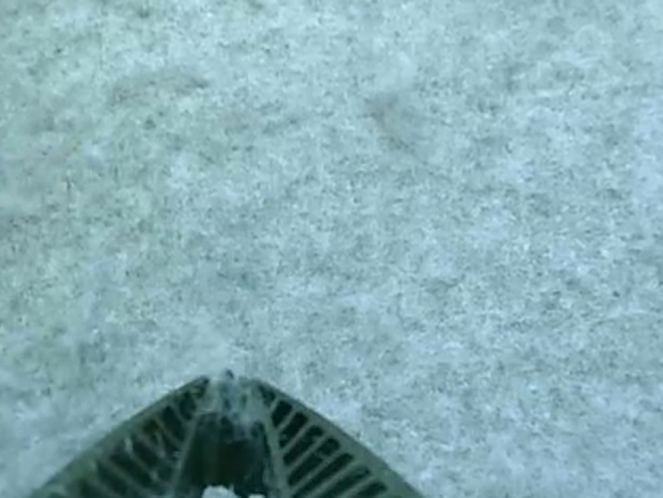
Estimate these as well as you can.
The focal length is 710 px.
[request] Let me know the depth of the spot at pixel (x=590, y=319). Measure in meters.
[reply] That's 0.186 meters.
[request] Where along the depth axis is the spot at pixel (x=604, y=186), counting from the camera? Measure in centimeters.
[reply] The depth is 20.3 centimeters.
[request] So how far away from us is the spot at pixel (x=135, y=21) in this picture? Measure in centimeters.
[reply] About 20.2 centimeters.
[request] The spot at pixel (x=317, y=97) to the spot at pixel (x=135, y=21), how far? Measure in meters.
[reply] Looks like 0.056 meters.
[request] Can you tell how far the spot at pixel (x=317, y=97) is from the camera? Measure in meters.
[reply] 0.200 meters.
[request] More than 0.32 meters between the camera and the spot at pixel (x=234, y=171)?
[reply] no
